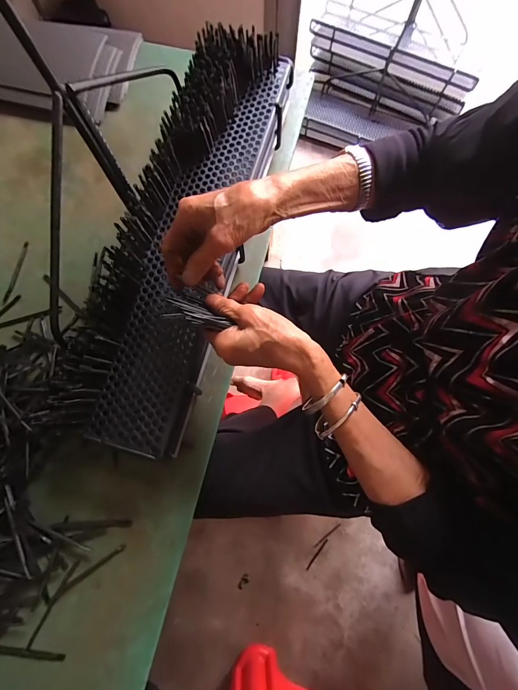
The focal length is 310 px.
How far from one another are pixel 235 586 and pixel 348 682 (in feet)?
1.341

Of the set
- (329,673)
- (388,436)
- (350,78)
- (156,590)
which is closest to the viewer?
(388,436)

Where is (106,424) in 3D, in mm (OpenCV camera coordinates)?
(-180, 95, 359)

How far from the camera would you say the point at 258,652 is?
851 mm

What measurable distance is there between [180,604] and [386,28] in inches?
81.33

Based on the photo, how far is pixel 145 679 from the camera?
1.186 feet

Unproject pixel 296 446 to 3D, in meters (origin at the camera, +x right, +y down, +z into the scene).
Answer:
(0.056, 0.155, 0.461)

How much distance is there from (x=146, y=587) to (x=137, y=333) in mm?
323

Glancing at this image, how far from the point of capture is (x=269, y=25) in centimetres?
124.9

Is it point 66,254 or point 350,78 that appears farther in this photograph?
point 350,78

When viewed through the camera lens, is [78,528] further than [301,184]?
Yes

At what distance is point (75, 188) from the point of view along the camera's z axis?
52.6 cm

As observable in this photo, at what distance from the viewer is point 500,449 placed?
0.206 meters

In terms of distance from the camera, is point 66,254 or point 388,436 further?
point 66,254

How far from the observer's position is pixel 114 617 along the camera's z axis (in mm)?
378

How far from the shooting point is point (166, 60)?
1.974ft

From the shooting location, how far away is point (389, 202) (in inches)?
14.23

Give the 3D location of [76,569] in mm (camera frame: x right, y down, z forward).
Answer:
(-236, 291, 390)

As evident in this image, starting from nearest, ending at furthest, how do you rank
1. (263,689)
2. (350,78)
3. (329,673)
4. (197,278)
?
(197,278), (263,689), (329,673), (350,78)

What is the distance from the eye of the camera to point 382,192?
1.150 feet

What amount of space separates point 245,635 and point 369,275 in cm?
103.1

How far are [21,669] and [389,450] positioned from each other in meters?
0.506

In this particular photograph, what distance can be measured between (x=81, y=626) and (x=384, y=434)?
0.441m
